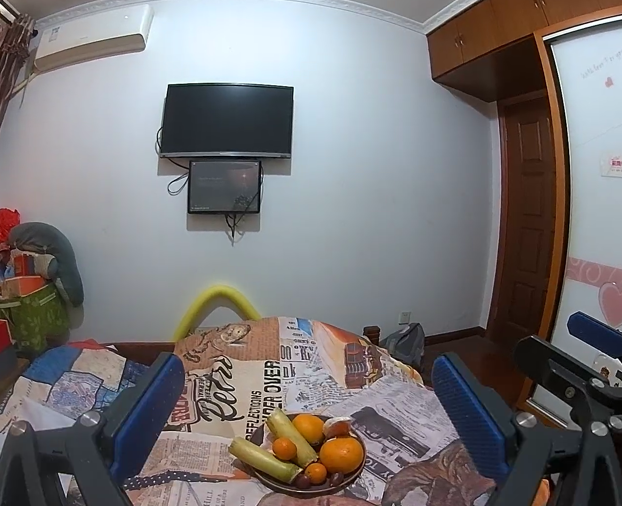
- camera distance difference the spot at x=252, y=278 vs the printed quilt at x=221, y=493: 142.1 centimeters
- distance from camera to the big orange at x=342, y=454: 36.6 centimeters
- depth reading for the spot at x=301, y=295: 182.8 centimeters
- true distance the big orange at x=342, y=454 to the spot at x=385, y=30: 243.8 centimeters
- distance from camera to the spot at x=150, y=224: 152.0 centimeters
- the spot at x=301, y=295 to the printed quilt at x=221, y=493 straight line: 152.4 centimeters
- measured distance the spot at x=333, y=452 to the spot at x=221, y=403: 30.6 centimeters
- sensor-to-spot at x=333, y=452 distance: 37.3 centimeters
